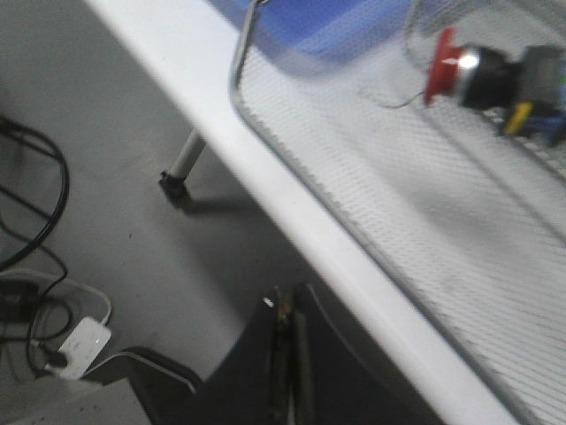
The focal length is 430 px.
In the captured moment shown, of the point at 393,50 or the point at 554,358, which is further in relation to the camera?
the point at 393,50

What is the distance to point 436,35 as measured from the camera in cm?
35.5

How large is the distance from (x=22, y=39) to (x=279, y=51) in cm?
135.7

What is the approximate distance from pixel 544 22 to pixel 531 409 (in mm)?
287

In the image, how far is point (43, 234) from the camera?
1076 millimetres

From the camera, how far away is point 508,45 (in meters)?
0.341

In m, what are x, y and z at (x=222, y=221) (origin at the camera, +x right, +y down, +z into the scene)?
(-0.143, 0.048, 1.076)

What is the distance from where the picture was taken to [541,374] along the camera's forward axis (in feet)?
0.786

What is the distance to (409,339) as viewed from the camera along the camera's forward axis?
24.9 cm

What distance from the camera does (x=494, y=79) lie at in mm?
190

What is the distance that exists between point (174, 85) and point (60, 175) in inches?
37.69

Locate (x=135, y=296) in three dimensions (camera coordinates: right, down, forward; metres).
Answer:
(-0.330, 0.214, 1.001)

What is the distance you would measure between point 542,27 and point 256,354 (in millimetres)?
377

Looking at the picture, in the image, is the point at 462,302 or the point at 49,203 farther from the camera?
the point at 49,203

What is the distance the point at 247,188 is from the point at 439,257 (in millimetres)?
132

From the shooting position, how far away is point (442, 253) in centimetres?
27.1

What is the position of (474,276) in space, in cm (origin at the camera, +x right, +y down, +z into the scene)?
(11.7, 4.5, 26.5)

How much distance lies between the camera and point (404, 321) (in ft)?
0.832

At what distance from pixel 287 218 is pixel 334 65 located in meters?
0.136

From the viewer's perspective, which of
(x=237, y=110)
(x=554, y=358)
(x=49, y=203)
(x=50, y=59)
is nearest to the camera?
(x=554, y=358)

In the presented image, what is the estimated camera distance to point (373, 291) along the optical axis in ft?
0.859

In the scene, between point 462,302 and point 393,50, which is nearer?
point 462,302

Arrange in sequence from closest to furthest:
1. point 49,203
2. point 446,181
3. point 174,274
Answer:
point 446,181
point 174,274
point 49,203
